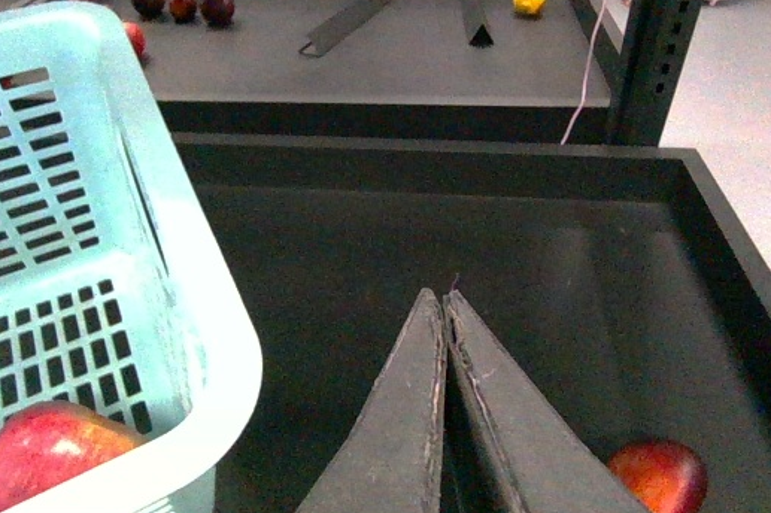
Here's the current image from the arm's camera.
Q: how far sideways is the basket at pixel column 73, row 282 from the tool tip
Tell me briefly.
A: Close to 0.235 m to the left.
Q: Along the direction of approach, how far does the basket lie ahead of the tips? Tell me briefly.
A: Approx. 0.252 m.
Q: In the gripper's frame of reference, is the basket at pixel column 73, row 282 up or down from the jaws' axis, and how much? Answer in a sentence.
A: Move the gripper 0.207 m down.
